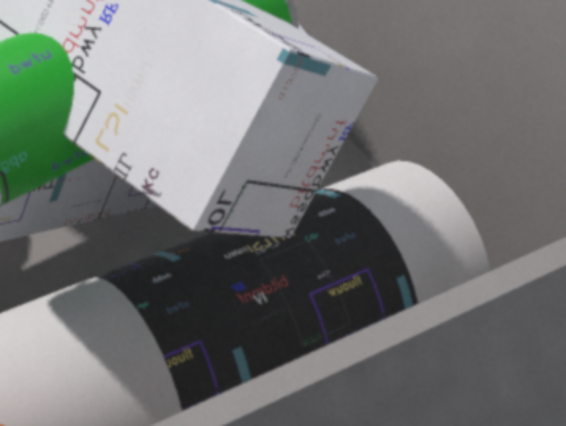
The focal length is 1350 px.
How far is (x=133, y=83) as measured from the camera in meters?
0.447

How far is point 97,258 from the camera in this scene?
0.648 meters

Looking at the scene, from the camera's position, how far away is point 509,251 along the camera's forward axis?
0.654 meters

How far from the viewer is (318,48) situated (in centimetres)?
46.6

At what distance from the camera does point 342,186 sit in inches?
23.24
